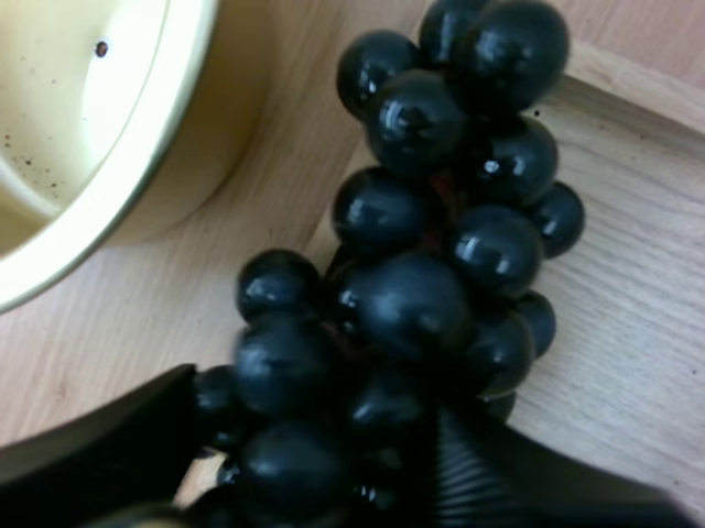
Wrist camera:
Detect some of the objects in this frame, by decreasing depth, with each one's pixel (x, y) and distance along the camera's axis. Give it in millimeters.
- beige round pot: [119, 119], 151 mm
- wooden tray: [620, 388], 118 mm

